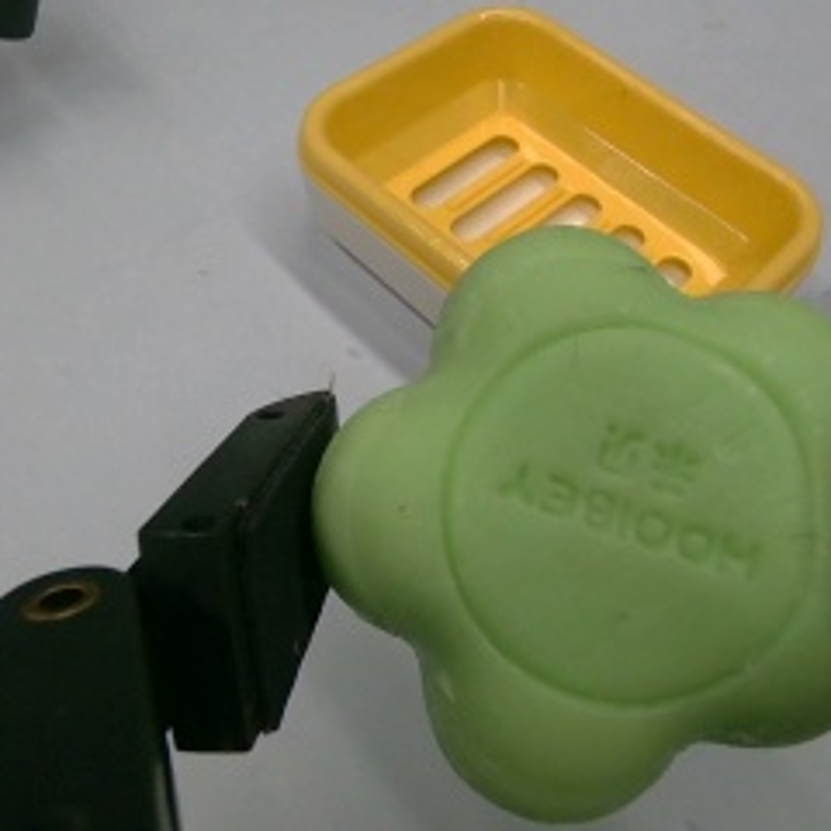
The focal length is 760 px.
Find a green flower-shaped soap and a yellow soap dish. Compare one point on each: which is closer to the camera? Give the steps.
Green flower-shaped soap: at (583, 531), depth ≈ 7.2 cm
Yellow soap dish: at (493, 136), depth ≈ 24.1 cm
Compare the depths: 7.2 < 24.1
Closer: green flower-shaped soap
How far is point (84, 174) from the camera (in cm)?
23.4
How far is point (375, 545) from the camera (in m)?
0.07
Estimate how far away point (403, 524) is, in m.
0.07
